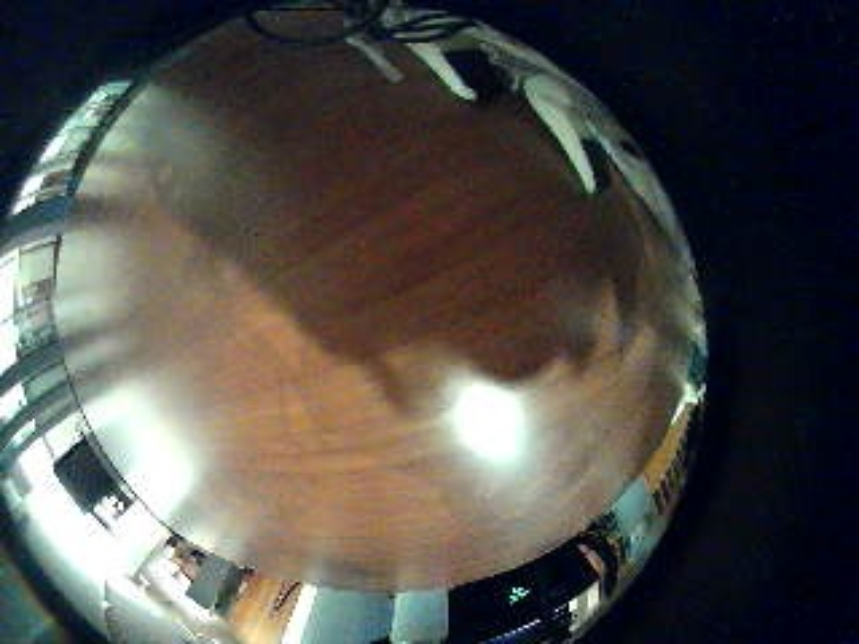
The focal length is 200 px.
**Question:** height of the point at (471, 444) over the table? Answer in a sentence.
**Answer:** It's 0 mm up.

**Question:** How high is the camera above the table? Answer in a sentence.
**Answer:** The camera is at 38 mm.

